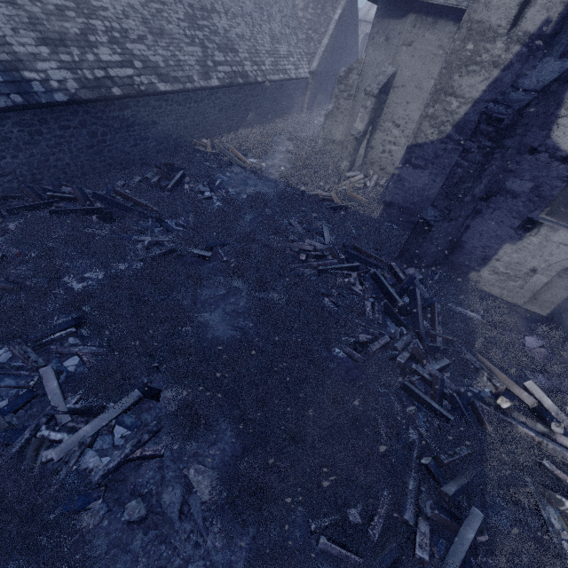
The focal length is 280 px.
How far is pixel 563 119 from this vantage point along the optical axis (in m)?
6.95

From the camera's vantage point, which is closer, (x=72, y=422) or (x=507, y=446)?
(x=72, y=422)

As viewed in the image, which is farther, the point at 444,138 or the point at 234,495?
the point at 444,138

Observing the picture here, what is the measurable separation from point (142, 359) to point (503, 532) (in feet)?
23.1

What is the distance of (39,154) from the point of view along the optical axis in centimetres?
898

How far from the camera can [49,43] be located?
8891 mm

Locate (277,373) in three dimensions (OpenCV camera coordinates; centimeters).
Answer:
(-14, 191, 607)

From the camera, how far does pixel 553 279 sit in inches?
351

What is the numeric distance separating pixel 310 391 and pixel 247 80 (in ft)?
57.4

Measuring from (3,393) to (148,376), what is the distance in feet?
8.00

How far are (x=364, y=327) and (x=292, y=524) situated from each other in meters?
4.71

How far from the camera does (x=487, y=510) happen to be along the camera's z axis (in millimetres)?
5055

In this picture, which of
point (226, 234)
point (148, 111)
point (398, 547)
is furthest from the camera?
point (148, 111)

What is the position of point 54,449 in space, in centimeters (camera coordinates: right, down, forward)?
(-368, 265, 455)

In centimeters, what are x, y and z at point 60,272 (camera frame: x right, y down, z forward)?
(-573, -31, 729)

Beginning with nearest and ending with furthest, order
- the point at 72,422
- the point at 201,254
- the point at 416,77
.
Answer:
the point at 72,422 < the point at 201,254 < the point at 416,77

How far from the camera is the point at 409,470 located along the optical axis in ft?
16.6

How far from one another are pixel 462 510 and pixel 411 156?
1076cm

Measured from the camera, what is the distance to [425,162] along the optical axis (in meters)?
10.8

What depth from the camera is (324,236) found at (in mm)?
10258

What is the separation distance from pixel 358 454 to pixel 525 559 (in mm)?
2714

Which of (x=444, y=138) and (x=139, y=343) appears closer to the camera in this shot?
(x=139, y=343)

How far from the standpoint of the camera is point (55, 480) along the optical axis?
4.29m
